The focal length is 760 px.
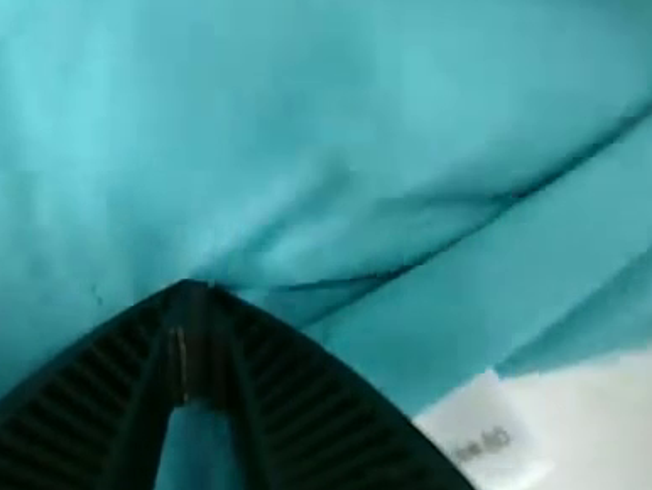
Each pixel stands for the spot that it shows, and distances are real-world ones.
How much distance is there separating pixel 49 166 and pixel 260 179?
0.04 m

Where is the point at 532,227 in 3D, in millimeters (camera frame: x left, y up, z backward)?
(-37, 3, -142)

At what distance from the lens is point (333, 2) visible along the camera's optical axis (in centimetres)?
12.3

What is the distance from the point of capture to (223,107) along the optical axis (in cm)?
12.4

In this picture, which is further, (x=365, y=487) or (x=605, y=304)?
(x=605, y=304)

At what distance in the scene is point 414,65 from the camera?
12.8 centimetres

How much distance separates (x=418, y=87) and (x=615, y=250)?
0.157 feet

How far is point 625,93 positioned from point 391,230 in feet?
0.15

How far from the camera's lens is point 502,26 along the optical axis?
0.13 m

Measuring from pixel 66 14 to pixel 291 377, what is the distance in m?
0.07

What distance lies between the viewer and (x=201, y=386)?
0.12 metres

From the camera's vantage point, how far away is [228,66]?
12.2 cm

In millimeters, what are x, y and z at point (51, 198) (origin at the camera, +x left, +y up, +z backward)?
(45, 7, -121)

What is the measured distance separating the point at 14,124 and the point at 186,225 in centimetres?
3.3

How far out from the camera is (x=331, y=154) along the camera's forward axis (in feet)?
0.42

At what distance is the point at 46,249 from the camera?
12.3 centimetres

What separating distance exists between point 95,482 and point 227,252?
0.05m

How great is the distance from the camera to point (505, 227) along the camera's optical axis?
0.14 m

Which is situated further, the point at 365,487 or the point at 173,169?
the point at 173,169

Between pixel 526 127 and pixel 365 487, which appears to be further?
pixel 526 127

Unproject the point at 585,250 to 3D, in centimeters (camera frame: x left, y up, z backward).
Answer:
(-4.6, -0.1, -14.4)
